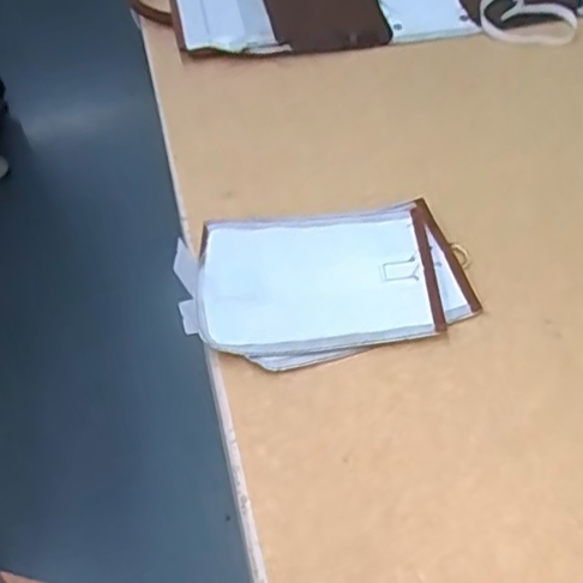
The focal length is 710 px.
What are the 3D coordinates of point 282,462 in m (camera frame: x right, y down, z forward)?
(-0.006, 0.115, 0.461)

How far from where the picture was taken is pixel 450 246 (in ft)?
1.892

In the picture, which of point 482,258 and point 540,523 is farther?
point 482,258

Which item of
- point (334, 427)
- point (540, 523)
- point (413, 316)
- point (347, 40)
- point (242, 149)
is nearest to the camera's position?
point (540, 523)

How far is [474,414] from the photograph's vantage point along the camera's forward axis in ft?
1.583

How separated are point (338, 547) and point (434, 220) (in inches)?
11.26

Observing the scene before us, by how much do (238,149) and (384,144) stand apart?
131 millimetres

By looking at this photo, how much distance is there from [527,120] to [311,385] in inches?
13.59

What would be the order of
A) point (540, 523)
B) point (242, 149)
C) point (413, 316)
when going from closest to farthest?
point (540, 523) → point (413, 316) → point (242, 149)

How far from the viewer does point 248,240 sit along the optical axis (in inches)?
23.35

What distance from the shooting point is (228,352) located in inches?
20.29

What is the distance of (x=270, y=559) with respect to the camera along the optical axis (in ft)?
1.385

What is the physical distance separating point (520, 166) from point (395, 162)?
11.2 centimetres

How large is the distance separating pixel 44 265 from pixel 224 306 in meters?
1.149

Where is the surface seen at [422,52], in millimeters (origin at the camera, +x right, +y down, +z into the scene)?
(133, -234, 743)

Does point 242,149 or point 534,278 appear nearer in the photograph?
point 534,278

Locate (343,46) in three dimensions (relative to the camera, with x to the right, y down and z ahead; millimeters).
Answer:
(54, -241, 750)

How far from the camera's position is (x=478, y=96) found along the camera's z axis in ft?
2.283

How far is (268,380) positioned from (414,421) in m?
0.108

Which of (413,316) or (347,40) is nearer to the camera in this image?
(413,316)

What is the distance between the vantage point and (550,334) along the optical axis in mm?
523

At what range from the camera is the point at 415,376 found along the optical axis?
507 mm

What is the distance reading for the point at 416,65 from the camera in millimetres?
724
